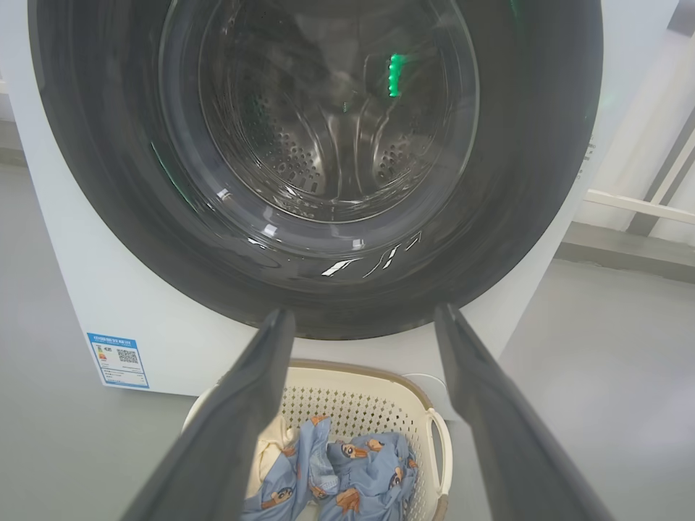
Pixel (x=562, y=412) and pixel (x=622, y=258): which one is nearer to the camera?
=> Pixel (x=562, y=412).
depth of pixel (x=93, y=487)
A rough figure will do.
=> 464 millimetres.
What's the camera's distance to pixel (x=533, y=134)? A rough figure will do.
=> 313 millimetres.
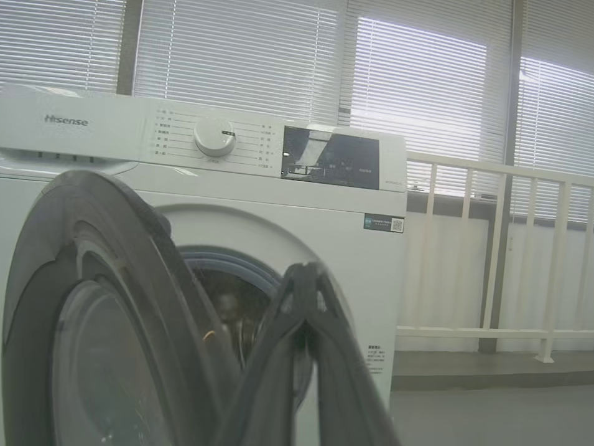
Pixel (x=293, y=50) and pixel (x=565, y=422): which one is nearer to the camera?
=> Pixel (x=565, y=422).
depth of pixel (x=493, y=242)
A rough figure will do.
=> 1505 millimetres.
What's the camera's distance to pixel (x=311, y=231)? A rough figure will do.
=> 455 millimetres.
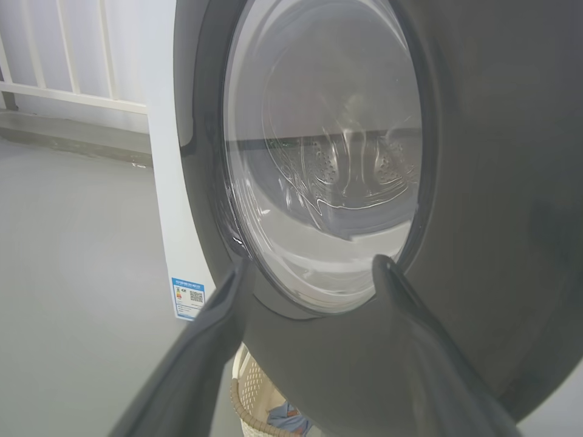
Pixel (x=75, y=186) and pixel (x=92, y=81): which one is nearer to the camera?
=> Pixel (x=75, y=186).
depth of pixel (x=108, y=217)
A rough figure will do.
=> 1051 millimetres.
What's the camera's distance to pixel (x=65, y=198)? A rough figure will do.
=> 1136 millimetres.
